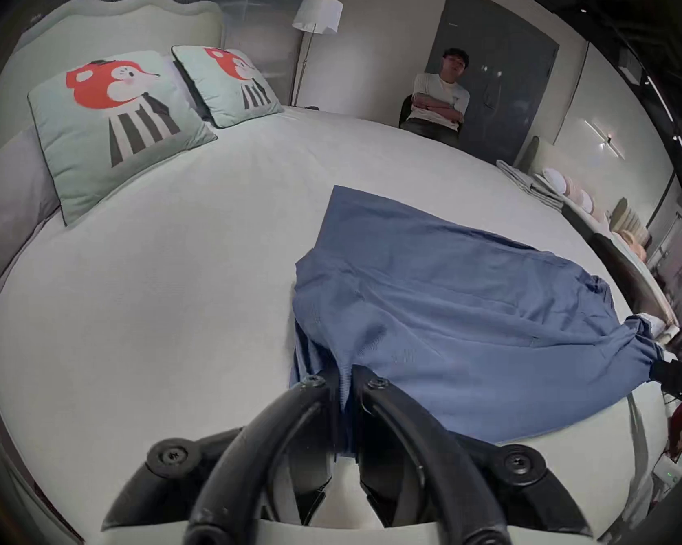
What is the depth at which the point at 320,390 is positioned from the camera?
85mm

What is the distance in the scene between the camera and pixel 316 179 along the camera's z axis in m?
0.370

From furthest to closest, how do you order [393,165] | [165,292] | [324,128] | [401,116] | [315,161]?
[401,116]
[324,128]
[393,165]
[315,161]
[165,292]

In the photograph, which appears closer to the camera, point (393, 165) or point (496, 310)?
point (496, 310)

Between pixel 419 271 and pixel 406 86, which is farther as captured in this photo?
pixel 406 86

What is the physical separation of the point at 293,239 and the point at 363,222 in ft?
0.297

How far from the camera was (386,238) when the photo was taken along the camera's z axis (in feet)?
0.890

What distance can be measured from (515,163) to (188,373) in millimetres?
3402

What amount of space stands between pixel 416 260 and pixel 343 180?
0.710ft

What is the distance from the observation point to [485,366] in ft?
0.544

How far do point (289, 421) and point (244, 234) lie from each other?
22.2cm

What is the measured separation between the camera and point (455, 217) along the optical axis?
0.368m

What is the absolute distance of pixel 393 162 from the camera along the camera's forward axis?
52.1cm

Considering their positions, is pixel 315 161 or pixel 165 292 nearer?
pixel 165 292

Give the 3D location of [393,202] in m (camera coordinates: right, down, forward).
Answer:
(0.079, -0.107, 0.334)

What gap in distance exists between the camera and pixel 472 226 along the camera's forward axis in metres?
0.364

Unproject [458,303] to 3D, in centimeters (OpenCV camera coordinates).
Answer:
(11.3, 3.0, 20.3)

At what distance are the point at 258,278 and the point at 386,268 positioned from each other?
124 millimetres

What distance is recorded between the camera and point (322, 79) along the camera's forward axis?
1884 mm

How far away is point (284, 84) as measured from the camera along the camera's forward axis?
1.744 metres

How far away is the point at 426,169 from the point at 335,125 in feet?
1.406

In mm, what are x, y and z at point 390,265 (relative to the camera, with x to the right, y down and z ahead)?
(51, -7, 232)

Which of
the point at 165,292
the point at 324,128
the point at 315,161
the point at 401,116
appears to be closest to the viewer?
the point at 165,292
